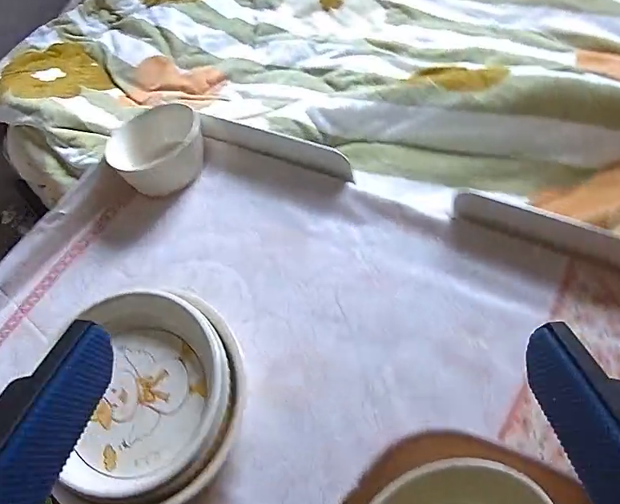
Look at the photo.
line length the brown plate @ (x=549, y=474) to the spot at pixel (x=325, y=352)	7.5 inches.
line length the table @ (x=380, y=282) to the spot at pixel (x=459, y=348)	3.4 inches.
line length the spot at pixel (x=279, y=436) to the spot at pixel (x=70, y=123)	30.0 inches.
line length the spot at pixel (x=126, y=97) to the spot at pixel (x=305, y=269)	30.2 inches.
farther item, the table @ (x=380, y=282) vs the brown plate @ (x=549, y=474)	The table.
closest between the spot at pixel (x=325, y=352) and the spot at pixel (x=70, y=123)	The spot at pixel (x=325, y=352).
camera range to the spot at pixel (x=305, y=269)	16.7 inches.
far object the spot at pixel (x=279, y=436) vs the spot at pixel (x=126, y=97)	The spot at pixel (x=126, y=97).
